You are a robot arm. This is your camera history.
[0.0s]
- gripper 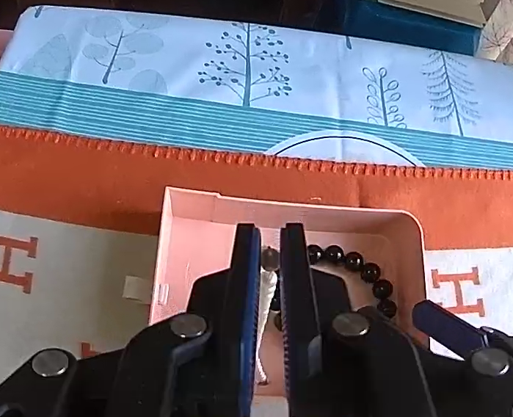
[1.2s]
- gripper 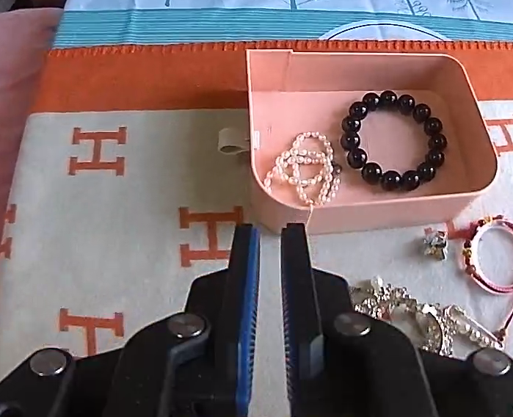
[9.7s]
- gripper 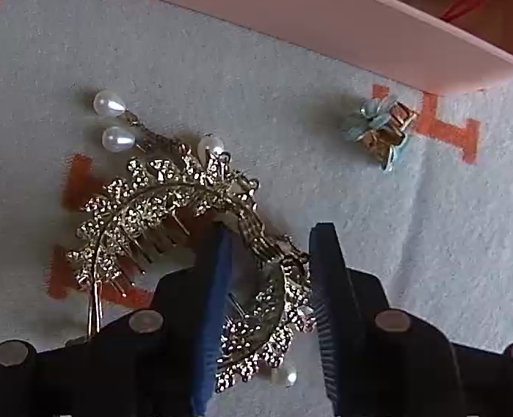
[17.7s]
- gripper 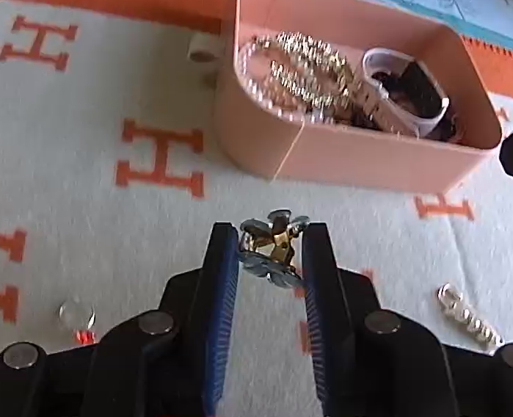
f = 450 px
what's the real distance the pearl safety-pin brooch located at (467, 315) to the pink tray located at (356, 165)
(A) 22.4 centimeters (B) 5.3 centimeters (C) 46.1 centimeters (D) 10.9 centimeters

D

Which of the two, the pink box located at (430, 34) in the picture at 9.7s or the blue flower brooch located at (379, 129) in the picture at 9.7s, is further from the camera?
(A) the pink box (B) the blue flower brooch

B

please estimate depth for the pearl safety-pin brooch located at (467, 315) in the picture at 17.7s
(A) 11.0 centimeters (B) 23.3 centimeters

B

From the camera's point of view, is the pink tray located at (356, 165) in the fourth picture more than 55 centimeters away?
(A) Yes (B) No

B

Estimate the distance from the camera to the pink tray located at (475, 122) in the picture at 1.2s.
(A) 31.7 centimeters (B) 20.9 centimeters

A

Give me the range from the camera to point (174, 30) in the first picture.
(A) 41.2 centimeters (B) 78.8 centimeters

A

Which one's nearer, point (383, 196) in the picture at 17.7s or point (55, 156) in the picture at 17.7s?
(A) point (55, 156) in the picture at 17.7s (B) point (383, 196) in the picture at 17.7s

A

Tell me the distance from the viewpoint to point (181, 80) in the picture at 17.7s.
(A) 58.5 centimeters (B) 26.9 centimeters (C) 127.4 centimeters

B

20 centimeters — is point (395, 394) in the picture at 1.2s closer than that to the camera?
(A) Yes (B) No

A

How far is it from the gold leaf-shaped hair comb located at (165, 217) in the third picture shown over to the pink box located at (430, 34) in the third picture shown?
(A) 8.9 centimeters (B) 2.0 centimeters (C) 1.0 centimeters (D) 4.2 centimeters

A

